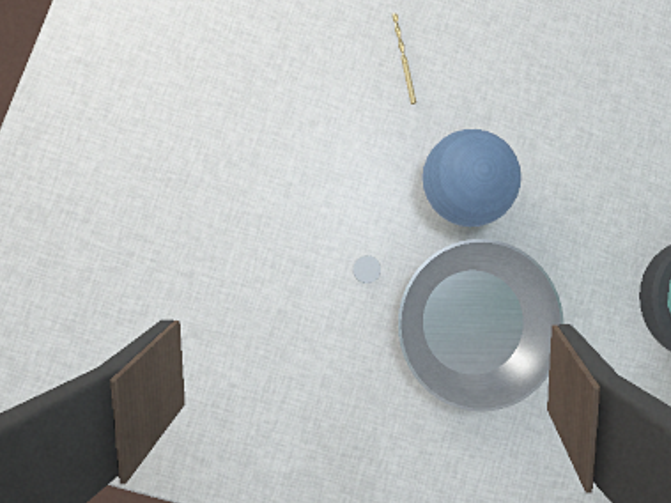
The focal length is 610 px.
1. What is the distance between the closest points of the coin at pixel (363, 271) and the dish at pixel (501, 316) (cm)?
2.7
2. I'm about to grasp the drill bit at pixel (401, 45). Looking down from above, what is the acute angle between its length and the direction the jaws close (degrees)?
77
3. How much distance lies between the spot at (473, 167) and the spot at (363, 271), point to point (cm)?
11.1
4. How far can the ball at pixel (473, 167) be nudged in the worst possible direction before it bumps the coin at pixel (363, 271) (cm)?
5.5
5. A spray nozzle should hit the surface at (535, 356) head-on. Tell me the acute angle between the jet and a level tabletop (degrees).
42
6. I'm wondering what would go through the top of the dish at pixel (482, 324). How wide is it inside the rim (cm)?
11.2
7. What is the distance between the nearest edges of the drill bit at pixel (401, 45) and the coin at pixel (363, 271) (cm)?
11.6
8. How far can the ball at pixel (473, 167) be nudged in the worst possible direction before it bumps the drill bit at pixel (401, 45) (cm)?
4.2
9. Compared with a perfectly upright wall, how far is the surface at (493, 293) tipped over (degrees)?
90
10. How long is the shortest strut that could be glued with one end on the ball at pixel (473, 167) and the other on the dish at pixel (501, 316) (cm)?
0.9
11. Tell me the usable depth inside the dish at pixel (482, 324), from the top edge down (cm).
2.3
